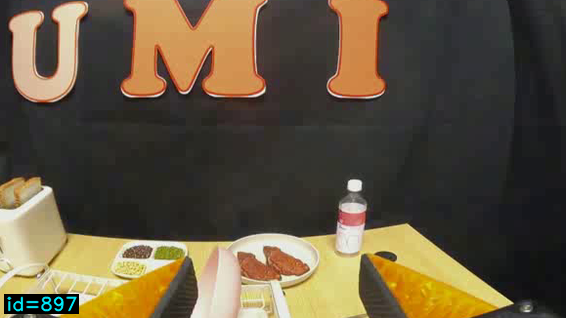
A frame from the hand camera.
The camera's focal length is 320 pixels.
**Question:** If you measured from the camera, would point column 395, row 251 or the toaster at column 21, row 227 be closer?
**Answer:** the toaster at column 21, row 227

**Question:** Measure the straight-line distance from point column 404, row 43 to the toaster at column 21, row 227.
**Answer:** 97.6 centimetres

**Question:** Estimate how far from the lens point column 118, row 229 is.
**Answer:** 75.5 centimetres

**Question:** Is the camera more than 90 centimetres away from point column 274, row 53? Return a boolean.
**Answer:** false

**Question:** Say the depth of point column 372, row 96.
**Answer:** 75.4 centimetres

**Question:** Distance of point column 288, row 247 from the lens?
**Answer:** 66.9 centimetres

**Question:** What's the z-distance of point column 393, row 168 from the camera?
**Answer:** 80.2 centimetres

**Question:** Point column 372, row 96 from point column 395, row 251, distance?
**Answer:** 42.4 centimetres

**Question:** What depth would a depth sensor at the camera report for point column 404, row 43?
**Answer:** 73.3 centimetres

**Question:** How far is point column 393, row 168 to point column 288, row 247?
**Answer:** 35.8 centimetres

